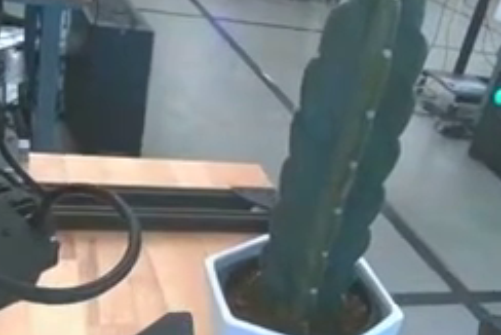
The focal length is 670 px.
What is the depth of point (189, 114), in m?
3.412
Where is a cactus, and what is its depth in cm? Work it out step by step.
Location: (360, 72)
Endpoints: (293, 126), (398, 153)
Size in pixels = sqrt((398 - 293)^2 + (153 - 126)^2) = 108 px
Physical size ≈ 6.5 cm
Depth = focal length * physical size / size in pixels = 670 * 6.5 / 108 = 40.3 cm
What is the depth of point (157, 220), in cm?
75.6
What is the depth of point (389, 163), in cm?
40.8
